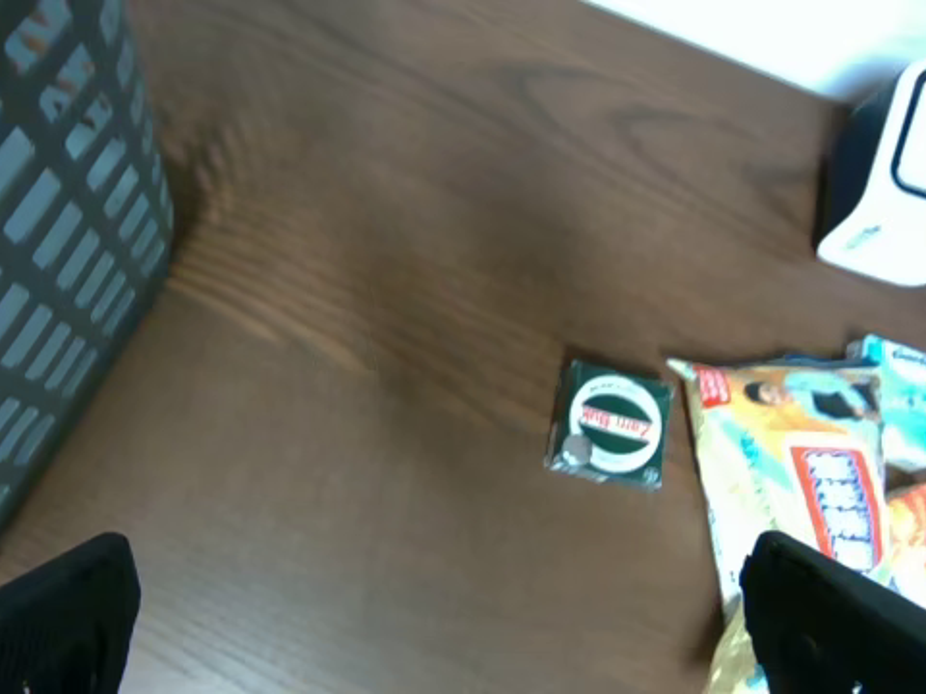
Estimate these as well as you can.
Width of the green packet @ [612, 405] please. 65mm
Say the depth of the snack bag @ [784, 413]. 346mm
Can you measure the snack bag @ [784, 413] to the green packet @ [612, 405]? 93mm
